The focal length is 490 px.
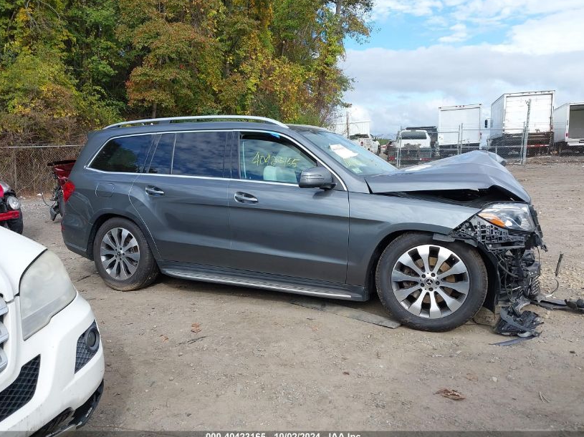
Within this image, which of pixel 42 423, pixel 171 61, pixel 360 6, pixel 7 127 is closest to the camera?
pixel 42 423

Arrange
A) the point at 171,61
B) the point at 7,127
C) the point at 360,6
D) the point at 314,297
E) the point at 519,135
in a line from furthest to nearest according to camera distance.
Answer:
1. the point at 360,6
2. the point at 519,135
3. the point at 171,61
4. the point at 7,127
5. the point at 314,297

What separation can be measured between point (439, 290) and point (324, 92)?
955 inches

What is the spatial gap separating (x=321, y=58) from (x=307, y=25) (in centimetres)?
233

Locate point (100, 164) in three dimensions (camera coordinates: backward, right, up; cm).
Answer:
(-539, -213, 60)

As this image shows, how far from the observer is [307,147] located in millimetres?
4406

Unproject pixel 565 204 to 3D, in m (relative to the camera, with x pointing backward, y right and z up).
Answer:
(-10.45, 5.86, 0.29)

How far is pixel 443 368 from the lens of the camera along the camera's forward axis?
135 inches

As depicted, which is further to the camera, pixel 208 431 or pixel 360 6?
pixel 360 6

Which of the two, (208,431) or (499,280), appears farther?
(499,280)

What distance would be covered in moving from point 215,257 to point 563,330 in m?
3.11

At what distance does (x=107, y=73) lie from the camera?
20.7 metres

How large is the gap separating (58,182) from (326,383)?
8.27 metres

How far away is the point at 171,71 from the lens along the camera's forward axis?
17.9 meters

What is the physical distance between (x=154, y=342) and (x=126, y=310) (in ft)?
2.93

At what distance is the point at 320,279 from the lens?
4293 mm

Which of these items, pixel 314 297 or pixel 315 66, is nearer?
pixel 314 297

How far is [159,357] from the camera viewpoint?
369 cm

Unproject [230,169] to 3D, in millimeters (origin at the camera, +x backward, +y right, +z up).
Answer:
(-4708, -599, 480)

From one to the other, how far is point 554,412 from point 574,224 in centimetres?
627

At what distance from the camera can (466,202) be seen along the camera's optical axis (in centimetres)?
396

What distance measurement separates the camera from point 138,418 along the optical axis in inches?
114

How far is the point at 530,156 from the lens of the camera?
24804 mm
